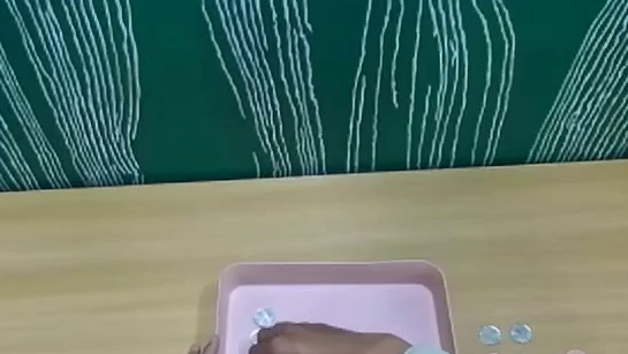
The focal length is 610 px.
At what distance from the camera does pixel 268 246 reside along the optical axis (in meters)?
0.789

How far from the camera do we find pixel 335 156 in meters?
0.876

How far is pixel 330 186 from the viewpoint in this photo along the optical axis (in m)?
0.876

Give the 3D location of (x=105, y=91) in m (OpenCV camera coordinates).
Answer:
(-0.262, -0.107, 0.750)

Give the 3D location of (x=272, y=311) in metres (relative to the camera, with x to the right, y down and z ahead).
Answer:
(-0.051, 0.164, 0.732)

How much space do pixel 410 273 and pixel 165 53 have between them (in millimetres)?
395

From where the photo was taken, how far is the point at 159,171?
876mm

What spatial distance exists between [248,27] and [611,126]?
517 mm

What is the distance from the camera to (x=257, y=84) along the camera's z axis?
755mm

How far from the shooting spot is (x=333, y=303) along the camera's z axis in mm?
737

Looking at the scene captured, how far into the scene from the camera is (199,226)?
0.822m

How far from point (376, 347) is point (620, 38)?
465 mm

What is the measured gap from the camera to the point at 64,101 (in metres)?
0.757

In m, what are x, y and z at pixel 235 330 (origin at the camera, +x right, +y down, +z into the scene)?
(-0.095, 0.185, 0.722)

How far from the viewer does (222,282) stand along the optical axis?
746 millimetres
